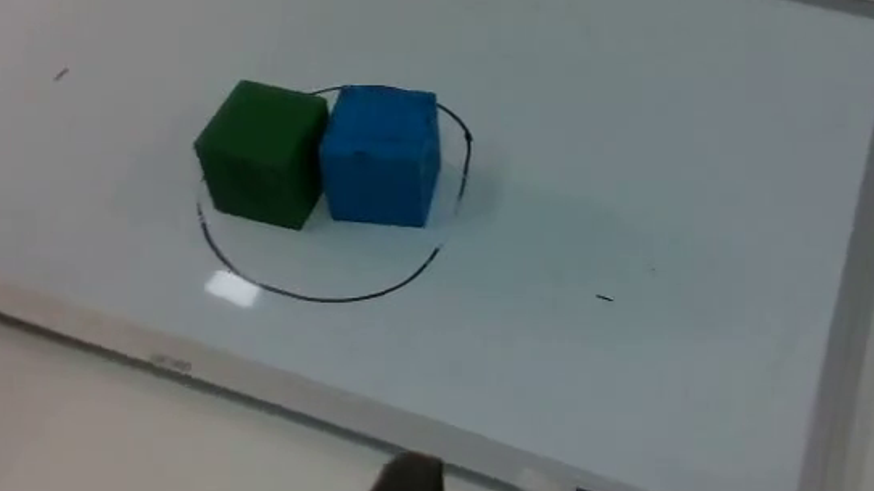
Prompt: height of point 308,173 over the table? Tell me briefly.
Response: Relative to the table, the height of point 308,173 is 0.032 metres.

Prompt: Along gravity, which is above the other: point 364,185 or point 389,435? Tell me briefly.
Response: Of point 364,185 and point 389,435, point 364,185 is higher.

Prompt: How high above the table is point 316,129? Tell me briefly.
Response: Measured up from the table, point 316,129 is at 0.049 metres.

